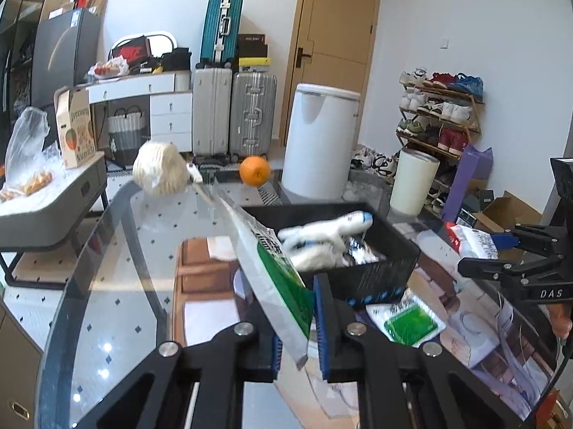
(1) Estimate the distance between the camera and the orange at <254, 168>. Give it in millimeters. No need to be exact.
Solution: 475 millimetres
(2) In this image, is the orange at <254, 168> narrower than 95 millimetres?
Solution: yes
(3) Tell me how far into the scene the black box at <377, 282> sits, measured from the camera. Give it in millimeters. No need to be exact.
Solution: 234 millimetres
